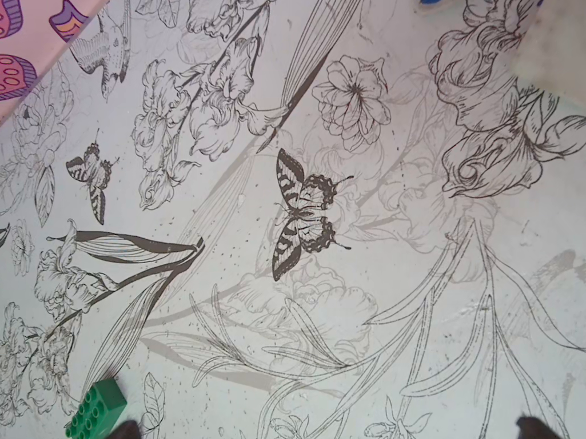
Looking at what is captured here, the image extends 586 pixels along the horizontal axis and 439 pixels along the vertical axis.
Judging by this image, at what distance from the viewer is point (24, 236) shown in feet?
1.665

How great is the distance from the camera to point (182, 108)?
35.8cm

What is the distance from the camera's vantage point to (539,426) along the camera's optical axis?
8.2cm

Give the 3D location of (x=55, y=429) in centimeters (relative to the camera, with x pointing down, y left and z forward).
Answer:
(21.6, 25.8, 44.9)

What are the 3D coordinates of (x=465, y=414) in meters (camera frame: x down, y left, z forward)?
(0.105, -0.100, 0.212)

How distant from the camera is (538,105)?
19.8 cm

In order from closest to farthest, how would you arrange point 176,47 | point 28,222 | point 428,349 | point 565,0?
point 565,0 → point 428,349 → point 176,47 → point 28,222

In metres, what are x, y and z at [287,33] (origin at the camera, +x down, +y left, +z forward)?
(-0.131, 0.002, 0.295)

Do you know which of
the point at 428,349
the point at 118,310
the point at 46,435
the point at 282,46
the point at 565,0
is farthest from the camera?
the point at 46,435

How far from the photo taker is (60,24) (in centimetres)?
48.8

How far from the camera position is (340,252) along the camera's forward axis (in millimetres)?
262

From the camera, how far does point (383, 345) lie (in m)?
0.241

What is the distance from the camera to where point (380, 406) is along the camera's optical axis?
0.789ft

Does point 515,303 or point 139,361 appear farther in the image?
point 139,361

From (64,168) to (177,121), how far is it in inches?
7.30

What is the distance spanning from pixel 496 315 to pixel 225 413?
22.0 cm

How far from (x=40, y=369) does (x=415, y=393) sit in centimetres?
44.1

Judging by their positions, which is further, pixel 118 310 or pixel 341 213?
pixel 118 310

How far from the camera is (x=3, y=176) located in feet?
1.793

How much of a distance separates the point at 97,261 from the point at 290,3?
0.304m

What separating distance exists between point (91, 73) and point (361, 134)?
0.334 m

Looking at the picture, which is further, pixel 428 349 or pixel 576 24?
pixel 428 349

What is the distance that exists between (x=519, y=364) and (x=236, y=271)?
0.205 meters
